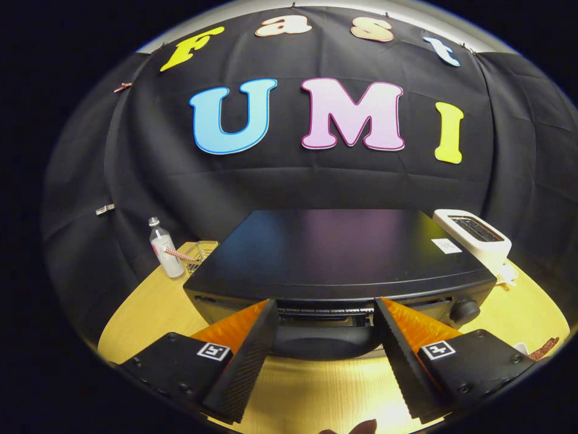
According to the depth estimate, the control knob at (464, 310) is 0.112 meters from the camera.
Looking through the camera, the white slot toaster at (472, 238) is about 0.235 meters away.
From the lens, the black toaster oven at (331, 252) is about 0.199 meters away.
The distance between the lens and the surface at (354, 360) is 0.197 meters.
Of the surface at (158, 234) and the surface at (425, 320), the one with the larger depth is the surface at (158, 234).
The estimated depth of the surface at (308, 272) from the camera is 0.171 meters.
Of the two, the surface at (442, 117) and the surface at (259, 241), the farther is the surface at (442, 117).
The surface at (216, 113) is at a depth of 0.560 meters.
